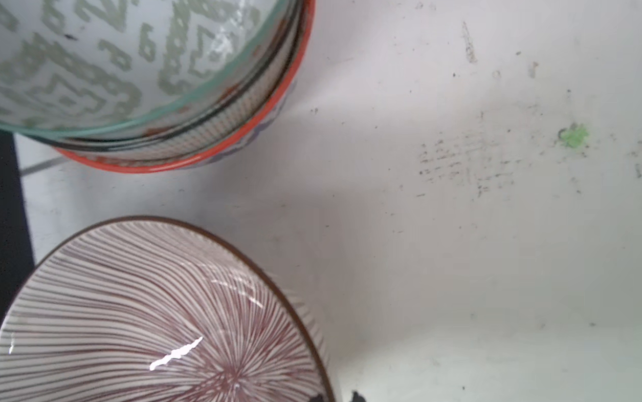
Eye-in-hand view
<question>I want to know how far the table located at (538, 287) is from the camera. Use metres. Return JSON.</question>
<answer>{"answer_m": 0.152}</answer>
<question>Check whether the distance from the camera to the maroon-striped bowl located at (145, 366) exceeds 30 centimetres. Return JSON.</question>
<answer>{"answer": false}</answer>
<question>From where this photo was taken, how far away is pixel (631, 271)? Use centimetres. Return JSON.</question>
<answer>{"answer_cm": 14.9}</answer>
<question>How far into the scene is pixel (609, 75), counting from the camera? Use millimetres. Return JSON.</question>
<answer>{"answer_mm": 165}</answer>
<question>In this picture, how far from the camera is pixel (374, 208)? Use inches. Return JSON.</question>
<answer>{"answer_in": 6.5}</answer>
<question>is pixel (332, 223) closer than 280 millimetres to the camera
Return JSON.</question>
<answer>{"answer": true}</answer>
